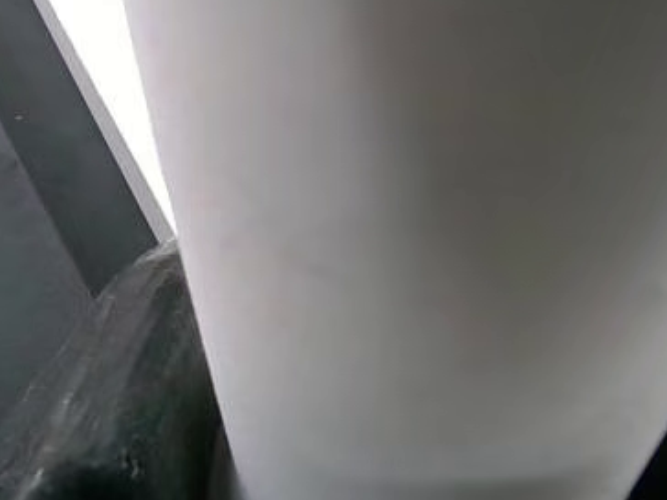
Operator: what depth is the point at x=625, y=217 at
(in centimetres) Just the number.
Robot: 5.0
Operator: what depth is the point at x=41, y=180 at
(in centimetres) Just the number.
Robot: 21.3
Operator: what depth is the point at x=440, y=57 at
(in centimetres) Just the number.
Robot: 4.3
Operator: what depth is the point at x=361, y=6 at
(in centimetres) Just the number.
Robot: 4.2
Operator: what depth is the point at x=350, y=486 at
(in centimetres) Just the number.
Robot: 5.7
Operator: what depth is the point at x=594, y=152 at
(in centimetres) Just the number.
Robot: 4.7
